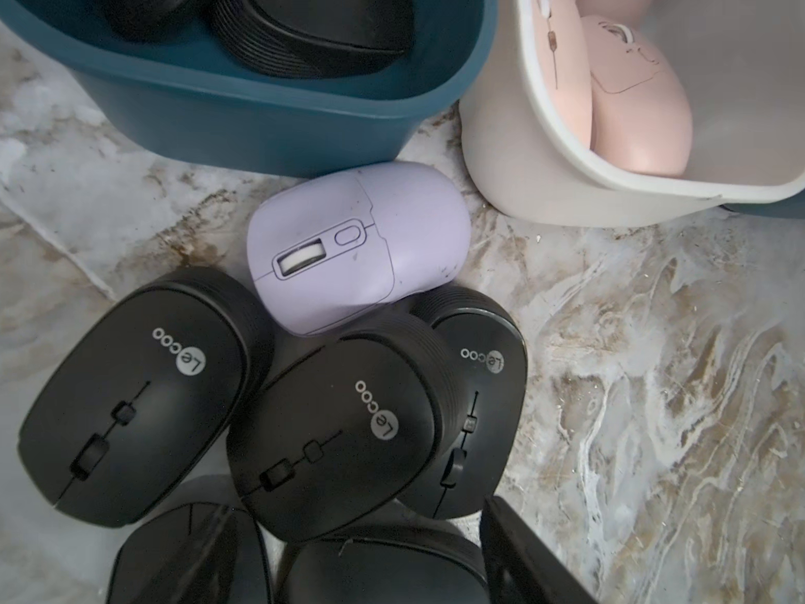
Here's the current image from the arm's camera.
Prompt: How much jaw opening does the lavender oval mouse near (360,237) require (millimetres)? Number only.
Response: 52

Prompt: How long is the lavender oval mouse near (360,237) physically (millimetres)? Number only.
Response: 100

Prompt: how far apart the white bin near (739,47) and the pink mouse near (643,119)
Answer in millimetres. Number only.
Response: 72

